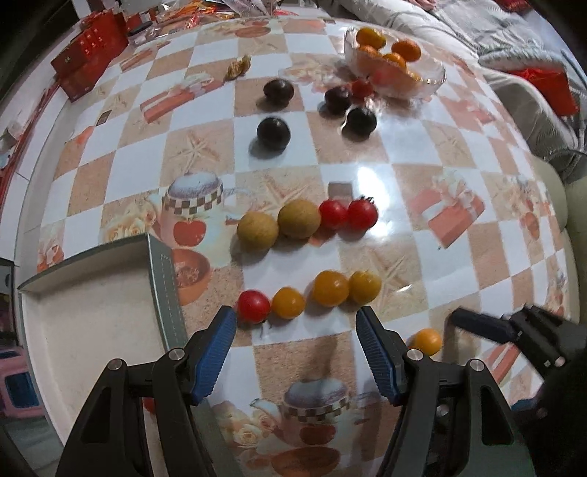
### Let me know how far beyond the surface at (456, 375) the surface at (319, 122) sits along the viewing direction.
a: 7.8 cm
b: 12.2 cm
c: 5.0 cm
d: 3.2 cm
b

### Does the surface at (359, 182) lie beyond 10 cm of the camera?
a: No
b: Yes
b

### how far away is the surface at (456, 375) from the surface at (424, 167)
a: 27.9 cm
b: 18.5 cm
b

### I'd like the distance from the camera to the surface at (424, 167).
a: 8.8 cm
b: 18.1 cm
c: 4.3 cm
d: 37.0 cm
b

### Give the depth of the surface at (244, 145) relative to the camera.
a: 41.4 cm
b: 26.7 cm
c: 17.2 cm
c

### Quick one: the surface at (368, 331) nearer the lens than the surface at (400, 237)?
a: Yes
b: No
a

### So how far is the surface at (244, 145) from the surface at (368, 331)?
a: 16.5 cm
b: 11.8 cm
a

